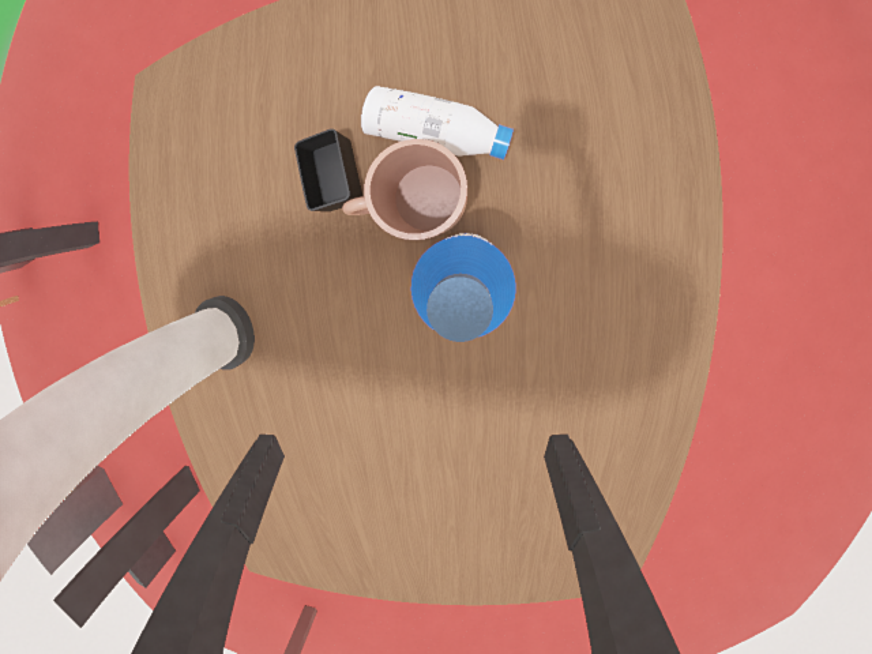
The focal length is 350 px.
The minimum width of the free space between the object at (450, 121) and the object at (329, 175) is 0.021 m.
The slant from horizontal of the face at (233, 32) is 0°.
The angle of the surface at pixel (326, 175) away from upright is 89°.
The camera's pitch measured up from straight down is 17°.
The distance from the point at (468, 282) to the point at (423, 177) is 0.201 m.
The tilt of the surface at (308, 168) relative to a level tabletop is 89°.
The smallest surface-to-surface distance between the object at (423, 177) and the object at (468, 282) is 0.006 m.
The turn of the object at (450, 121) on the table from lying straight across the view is 17°.
